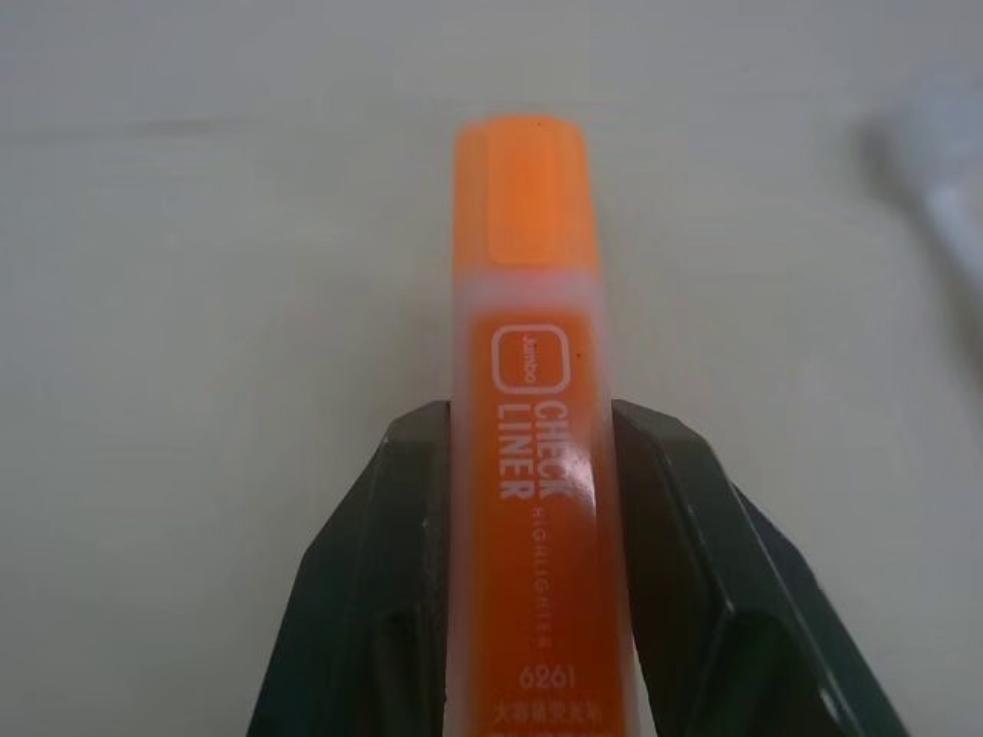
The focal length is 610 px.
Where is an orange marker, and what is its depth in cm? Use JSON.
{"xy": [541, 630], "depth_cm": 7.4}
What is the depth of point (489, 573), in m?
0.076
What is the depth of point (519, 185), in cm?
9.9
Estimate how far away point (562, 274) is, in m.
0.093
